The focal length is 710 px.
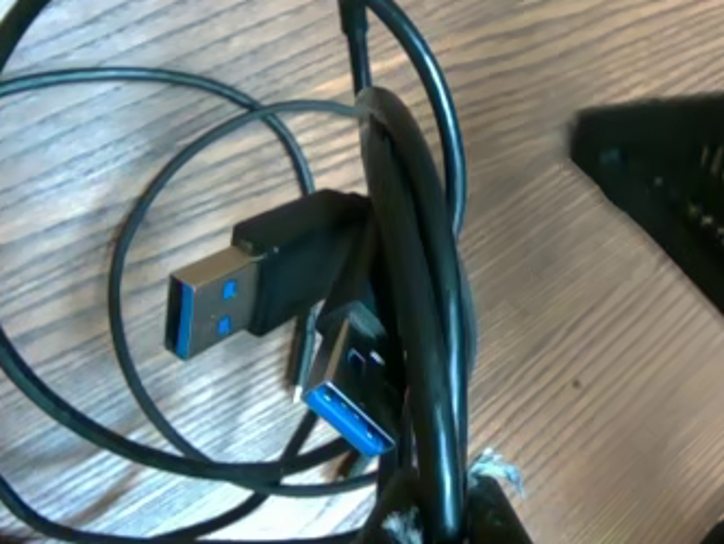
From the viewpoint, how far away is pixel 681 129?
16.0cm

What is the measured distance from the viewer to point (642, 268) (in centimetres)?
39.7

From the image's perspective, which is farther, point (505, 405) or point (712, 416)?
point (712, 416)

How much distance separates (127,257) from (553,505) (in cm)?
26.1

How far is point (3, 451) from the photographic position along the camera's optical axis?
261 mm

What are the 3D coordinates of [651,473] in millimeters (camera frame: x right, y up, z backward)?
(180, -125, -421)

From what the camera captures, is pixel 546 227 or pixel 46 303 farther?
pixel 546 227

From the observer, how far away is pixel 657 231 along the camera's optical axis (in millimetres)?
169

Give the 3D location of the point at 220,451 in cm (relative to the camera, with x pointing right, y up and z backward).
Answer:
(-5.5, -7.2, -29.5)

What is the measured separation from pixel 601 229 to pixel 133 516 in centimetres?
26.5

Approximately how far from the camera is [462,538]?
7.5 centimetres

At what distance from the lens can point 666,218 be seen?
166 millimetres

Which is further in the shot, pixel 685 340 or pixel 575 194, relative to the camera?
pixel 685 340

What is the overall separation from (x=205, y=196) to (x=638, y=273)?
250mm

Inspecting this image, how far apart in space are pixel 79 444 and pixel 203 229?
0.089m

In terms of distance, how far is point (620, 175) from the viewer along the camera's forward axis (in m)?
0.176

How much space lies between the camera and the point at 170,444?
28.6 centimetres

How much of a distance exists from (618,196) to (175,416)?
191 mm

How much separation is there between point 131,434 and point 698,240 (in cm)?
21.5

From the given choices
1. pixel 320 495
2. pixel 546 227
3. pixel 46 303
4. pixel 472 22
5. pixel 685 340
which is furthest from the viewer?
pixel 685 340

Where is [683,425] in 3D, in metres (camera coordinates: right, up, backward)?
(0.205, -0.098, -0.429)

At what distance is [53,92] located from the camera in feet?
0.835

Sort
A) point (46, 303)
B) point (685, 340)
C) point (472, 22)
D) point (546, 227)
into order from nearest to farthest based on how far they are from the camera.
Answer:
point (46, 303)
point (472, 22)
point (546, 227)
point (685, 340)
